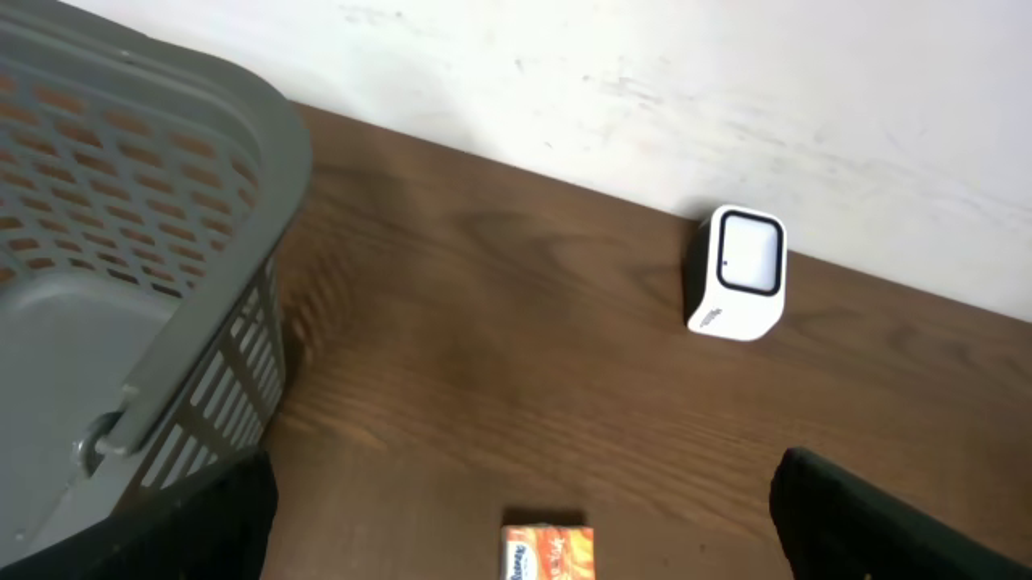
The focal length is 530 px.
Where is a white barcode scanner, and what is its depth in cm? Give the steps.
Position in the image: (736, 256)
Opposite edges: (732, 338), (737, 206)
Size in the image = sqrt((737 - 732)^2 + (338 - 206)^2) = 132 px
Real size: about 14.0 cm
Distance from the camera = focal length * real size / size in the image = 530 * 14.0 / 132 = 56.2 cm
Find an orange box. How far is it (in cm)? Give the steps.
Position in the image: (550, 553)
Opposite edges: (503, 552), (592, 552)
Size in the image = 592 - 503 = 89 px
Real size: about 7.1 cm
Distance from the camera = focal length * real size / size in the image = 530 * 7.1 / 89 = 42.3 cm
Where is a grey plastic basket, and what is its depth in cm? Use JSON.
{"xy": [155, 153], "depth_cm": 31.0}
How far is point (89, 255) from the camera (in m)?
0.430
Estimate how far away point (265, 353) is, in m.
0.352
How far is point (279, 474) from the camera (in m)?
0.420
